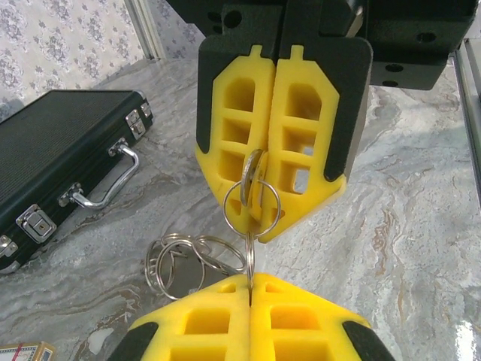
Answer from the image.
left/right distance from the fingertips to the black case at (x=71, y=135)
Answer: Left: 231 mm.
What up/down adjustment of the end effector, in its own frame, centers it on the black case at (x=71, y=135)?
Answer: Down: 40 mm.
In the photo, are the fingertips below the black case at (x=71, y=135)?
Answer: Yes.
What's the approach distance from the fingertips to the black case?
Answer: About 299 mm.
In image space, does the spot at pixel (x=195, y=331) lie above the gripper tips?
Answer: No.
